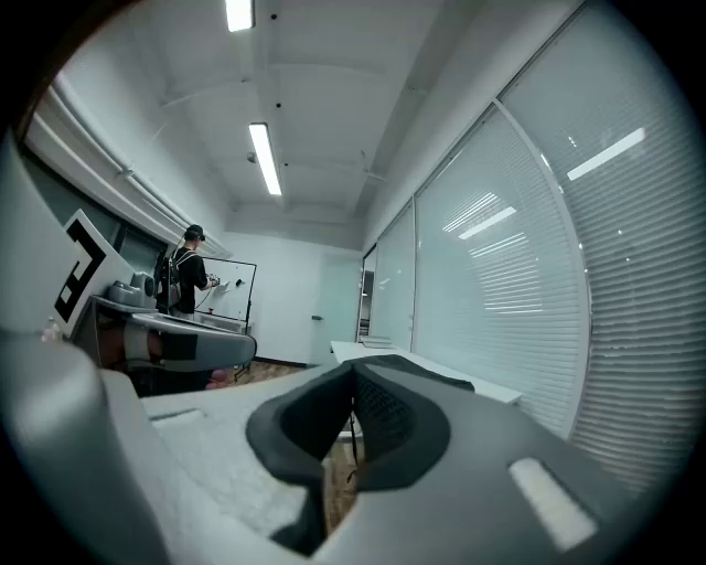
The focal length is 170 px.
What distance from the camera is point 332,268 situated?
137.47 inches

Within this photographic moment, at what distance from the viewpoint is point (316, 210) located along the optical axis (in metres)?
3.712

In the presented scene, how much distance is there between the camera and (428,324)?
1135mm

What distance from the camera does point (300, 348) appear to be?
3052mm

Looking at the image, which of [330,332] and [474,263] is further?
[330,332]

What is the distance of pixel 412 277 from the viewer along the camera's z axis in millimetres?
1473

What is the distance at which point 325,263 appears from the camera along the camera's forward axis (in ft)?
11.456

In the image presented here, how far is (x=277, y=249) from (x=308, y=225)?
881 millimetres

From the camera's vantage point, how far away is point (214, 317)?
2218 millimetres

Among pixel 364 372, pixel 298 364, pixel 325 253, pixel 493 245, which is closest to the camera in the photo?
pixel 364 372

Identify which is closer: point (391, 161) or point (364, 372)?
point (364, 372)

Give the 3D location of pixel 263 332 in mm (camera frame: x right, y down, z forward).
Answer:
(-1791, 993, 2970)

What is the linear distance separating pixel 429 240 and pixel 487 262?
0.605m

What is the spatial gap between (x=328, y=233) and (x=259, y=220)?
1.646 metres

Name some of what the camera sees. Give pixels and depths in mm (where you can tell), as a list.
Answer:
- person [183,283]
- white table [485,390]: 479 mm
- backpack [436,375]: 547 mm

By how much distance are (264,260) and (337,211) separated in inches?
79.29

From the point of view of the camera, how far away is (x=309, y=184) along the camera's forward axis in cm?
305.8

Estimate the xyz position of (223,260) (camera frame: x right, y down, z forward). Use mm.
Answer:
(-2239, -364, 2418)
